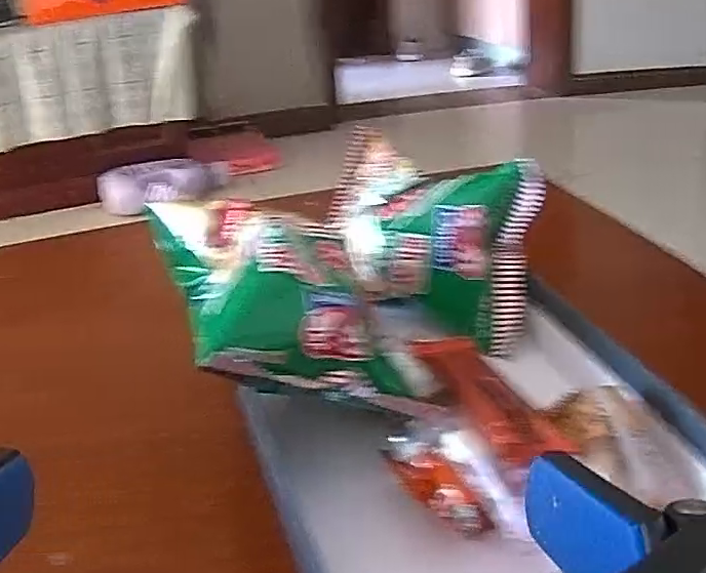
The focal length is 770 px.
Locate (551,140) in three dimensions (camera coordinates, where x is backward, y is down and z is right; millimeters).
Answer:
(-2386, -463, 641)

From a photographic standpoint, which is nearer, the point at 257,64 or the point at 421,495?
the point at 421,495

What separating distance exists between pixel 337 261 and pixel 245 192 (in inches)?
67.42

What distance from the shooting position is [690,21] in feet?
9.880

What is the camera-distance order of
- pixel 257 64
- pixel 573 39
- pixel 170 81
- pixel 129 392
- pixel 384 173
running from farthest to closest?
1. pixel 573 39
2. pixel 257 64
3. pixel 170 81
4. pixel 384 173
5. pixel 129 392

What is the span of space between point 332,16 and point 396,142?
0.492 metres

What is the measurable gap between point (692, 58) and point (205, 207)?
10.935 feet

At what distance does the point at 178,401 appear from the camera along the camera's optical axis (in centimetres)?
40.4

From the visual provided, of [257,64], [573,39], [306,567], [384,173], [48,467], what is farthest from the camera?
[573,39]

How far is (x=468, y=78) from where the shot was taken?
10.777 feet

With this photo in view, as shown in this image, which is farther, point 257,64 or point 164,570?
point 257,64

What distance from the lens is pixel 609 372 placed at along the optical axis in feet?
1.194

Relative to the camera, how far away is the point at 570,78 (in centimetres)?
291.5

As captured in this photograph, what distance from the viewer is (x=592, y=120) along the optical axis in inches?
102.91

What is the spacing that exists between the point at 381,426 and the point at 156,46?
1.735m

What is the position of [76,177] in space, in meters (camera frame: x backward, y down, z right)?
(-1.979, -0.296, -0.746)

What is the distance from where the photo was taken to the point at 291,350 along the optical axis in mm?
301

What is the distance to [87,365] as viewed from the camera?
439 millimetres

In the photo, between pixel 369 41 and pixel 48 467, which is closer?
pixel 48 467

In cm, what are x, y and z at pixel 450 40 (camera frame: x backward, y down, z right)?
(-388.8, -128.9, 52.9)

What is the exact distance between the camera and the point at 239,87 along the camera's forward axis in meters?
2.421

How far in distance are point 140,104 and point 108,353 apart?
63.99 inches

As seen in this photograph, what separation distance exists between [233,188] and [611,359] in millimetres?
1772
